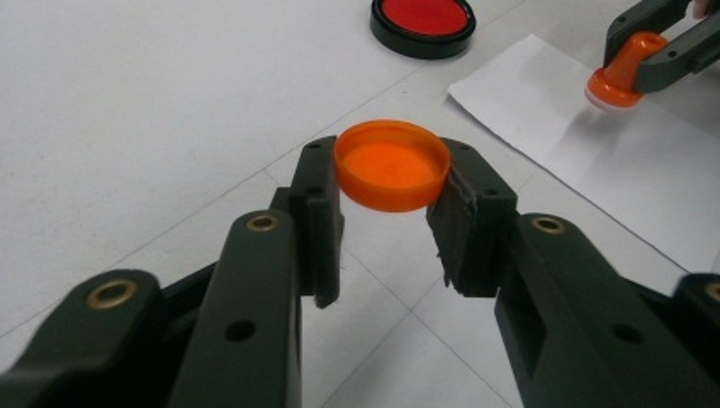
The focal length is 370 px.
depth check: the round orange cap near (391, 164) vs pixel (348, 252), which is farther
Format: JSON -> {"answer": "pixel (348, 252)"}
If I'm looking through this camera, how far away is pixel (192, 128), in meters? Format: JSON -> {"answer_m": 0.180}
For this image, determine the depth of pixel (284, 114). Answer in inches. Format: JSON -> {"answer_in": 7.5}
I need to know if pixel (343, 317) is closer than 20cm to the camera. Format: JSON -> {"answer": true}
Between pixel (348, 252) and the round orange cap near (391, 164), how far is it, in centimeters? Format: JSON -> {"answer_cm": 5.8}
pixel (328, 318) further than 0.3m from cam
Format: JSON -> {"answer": false}
